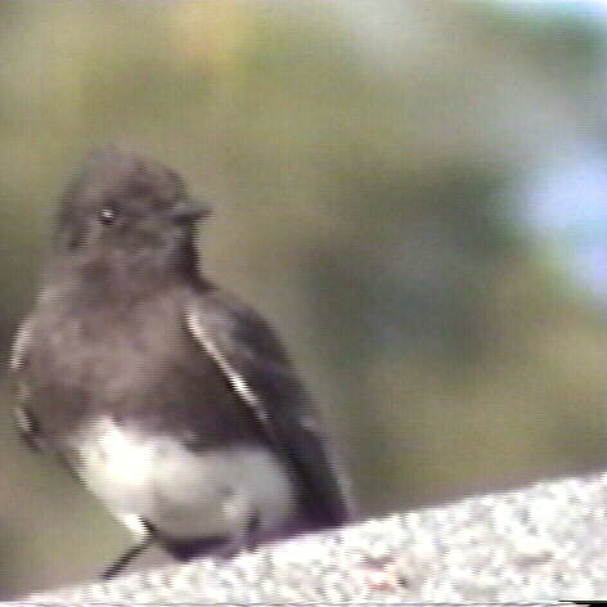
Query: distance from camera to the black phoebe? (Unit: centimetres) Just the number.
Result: 41.2
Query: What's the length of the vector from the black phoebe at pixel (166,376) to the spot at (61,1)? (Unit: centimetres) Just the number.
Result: 9.9
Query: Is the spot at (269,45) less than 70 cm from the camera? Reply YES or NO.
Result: YES.
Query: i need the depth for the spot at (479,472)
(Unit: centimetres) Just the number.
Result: 41.8
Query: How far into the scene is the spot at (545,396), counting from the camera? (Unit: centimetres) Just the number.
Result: 41.9
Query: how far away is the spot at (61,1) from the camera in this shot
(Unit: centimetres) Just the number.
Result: 43.5
